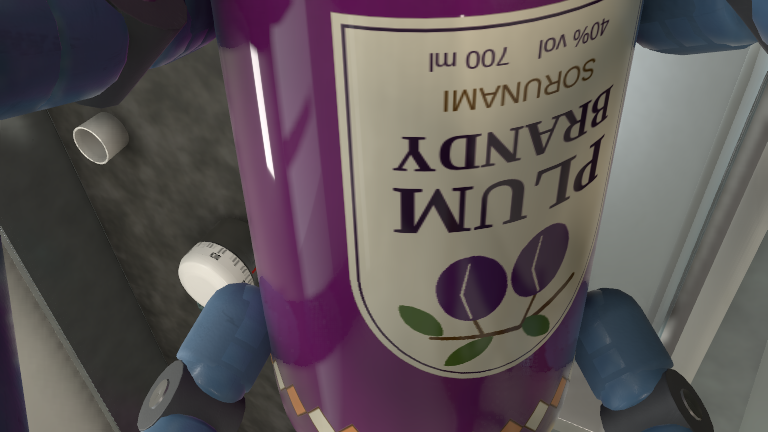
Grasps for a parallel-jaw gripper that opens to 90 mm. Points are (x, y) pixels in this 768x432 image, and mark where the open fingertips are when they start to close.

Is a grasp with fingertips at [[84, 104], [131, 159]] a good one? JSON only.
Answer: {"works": true}

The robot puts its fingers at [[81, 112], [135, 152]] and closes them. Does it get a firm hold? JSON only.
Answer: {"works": true}

